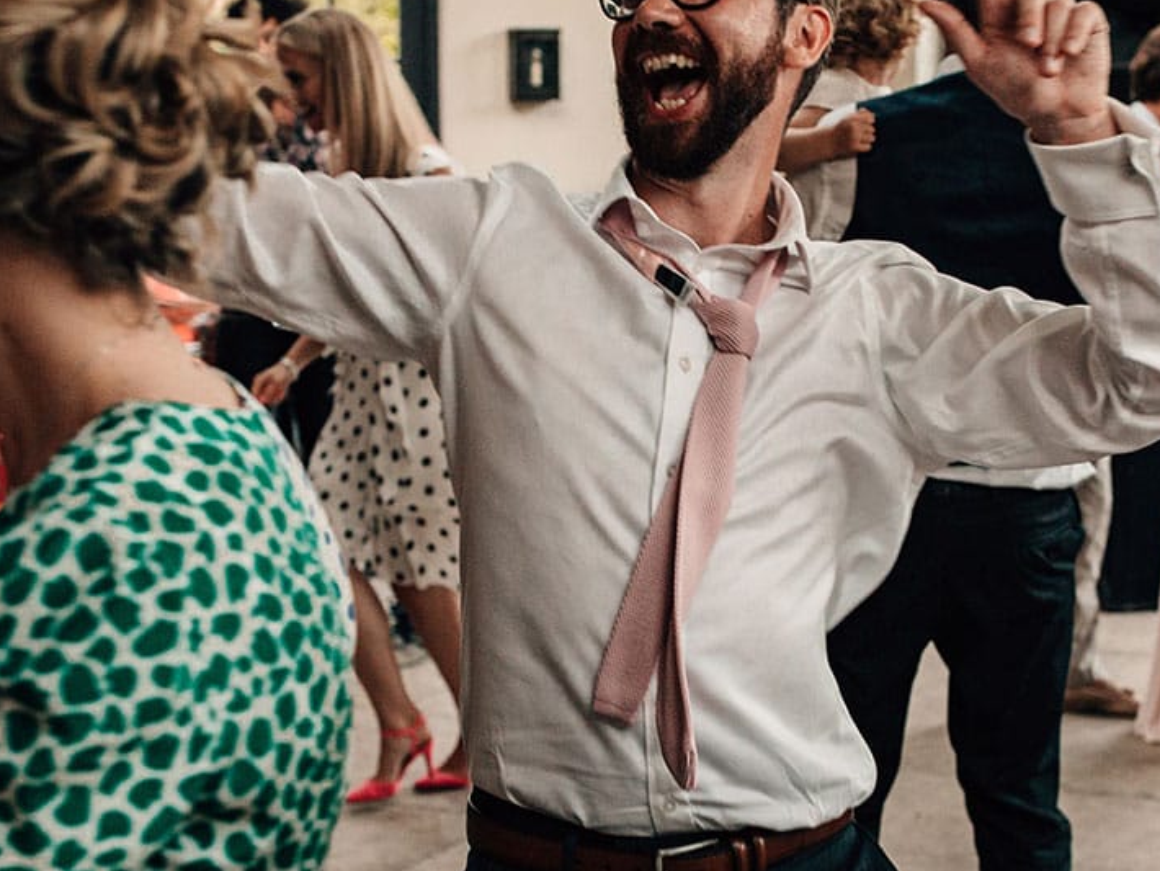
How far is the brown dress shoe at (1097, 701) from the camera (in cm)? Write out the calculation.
Edges: (1064, 695), (1139, 703)
Actual size across the view ≈ 18.6 cm
Size in the image = √((1139 − 1064)² + (703 − 695)²) = 75 px
Focal length ≈ 2270 px
Distance = focal length × actual size / size in the image = 2270 × 18.6 / 75 = 563.0 cm
